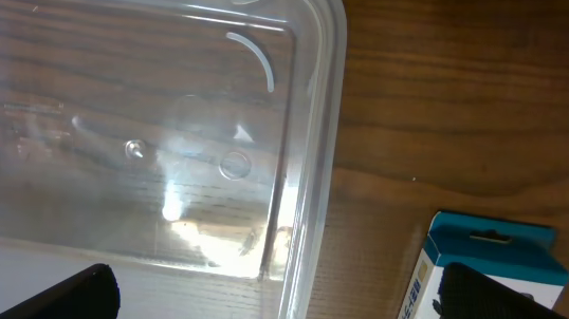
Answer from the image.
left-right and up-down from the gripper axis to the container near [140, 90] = left 7.6 centimeters, up 3.0 centimeters
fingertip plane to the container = 12.3 centimeters
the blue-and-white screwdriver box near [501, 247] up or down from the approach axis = down
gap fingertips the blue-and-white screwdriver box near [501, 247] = 17.6 centimeters
